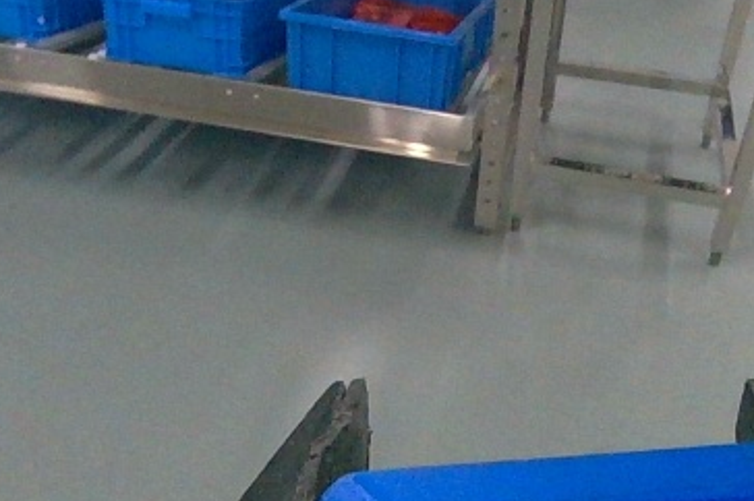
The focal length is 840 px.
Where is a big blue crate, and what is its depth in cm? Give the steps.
Location: (342, 56)
Opposite edges: (287, 22), (478, 50)
Span in the image = sqrt((478 - 287)**2 + (50 - 22)**2) = 193 px
Actual span ~ 37.8 cm
Distance = focal length * actual span / span in the image = 840 * 37.8 / 193 = 164.5 cm
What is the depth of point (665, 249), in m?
1.93
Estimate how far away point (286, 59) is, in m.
1.77
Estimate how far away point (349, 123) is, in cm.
164.8
